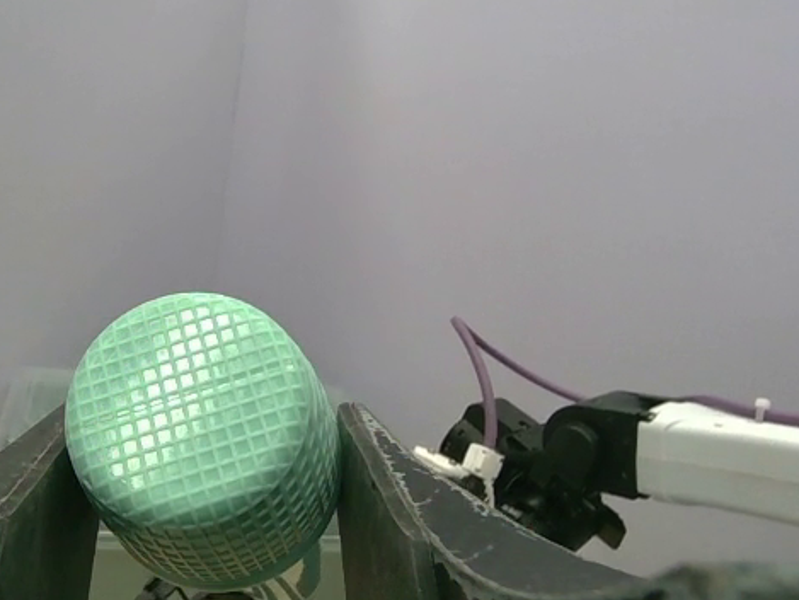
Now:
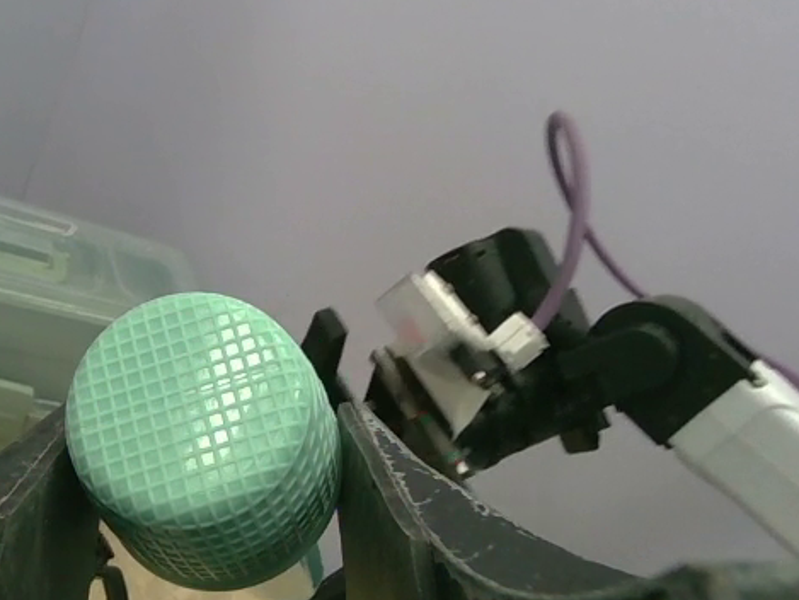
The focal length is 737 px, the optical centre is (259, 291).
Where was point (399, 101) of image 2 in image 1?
[489, 209]
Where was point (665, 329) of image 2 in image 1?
moved
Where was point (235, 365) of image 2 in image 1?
moved
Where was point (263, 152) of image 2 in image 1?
[388, 283]
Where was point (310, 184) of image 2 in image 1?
[435, 299]
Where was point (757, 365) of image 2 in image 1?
moved
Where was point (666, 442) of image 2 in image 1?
moved
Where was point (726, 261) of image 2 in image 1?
out of view
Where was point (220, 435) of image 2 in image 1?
moved
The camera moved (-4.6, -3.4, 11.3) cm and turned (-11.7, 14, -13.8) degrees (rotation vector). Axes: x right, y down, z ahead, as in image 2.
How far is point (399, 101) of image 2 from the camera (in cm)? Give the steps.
Same point in image 1: (489, 209)
Lens distortion: small
With the camera's turn undone = (489, 209) rotated by (11.7, -14, 13.8) degrees = (338, 96)
Disparity in x = 338 - 399 = -61 px
Pixels from centre = 338 - 259 = 79 px
Depth = (focal length · move right - pixels from centre · move ahead) / disparity = (737 · (-4.6) - 79 · 11.3) / (-61) = (-3390.2 - 892.7) / (-61) = -4282.9 / (-61) = 70.2 cm
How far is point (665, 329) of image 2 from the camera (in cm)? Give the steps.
Same point in image 1: it moved, so can't triangulate
Depth ≈ 35.2 cm
